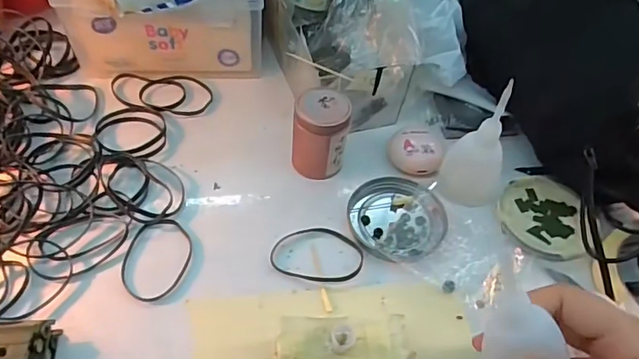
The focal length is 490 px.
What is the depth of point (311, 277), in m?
0.378
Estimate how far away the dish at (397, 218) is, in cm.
40.3
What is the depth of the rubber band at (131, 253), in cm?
36.7
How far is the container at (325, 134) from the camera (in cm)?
41.1
